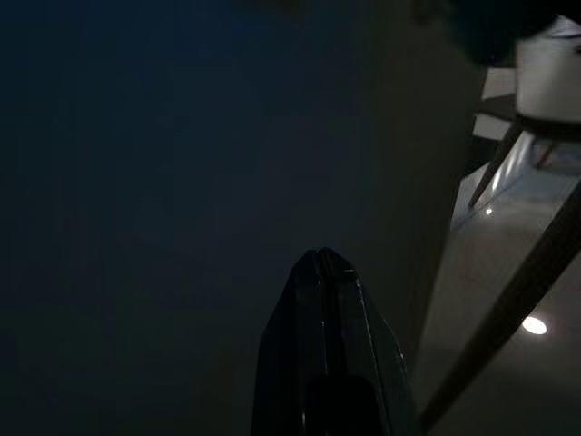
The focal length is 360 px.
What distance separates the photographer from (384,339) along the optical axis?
0.241 ft

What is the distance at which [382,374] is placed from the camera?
0.225 feet

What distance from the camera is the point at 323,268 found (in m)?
0.093

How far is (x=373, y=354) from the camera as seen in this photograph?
0.071 metres

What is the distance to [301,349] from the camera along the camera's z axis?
0.073 m

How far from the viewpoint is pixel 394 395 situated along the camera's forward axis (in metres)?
0.066

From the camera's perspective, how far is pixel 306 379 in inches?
2.73

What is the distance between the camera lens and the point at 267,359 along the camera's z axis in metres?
0.078

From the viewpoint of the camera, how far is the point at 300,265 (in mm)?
96
